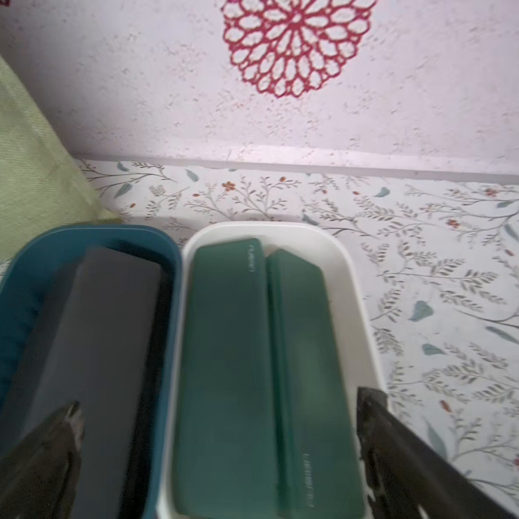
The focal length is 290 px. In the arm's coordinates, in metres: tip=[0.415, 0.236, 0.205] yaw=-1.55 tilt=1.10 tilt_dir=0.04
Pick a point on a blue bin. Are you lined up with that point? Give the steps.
Blue bin: at (2, 314)
Spot straight below the gripper: (227, 453)
Error right in the image ≈ -0.209 m
Error up in the image ≈ 0.100 m
Image right, in the arm's axes = (cos(yaw), sin(yaw)) = (cos(-1.55), sin(-1.55)) = (0.021, -1.000)
Image up, in the arm's axes = (-sin(yaw), cos(yaw)) = (1.000, 0.021)
Move = error right * image right + error up * image up = -0.209 * (0.021, -1.000) + 0.100 * (1.000, 0.021) = (0.096, 0.211) m
Target = tip + move = (0.415, 0.236) + (0.096, 0.211) = (0.511, 0.447) m
Length of the move = sqrt(0.096^2 + 0.211^2) = 0.232 m
Lined up (within 0.02 m)? 0.232 >= 0.02, so no
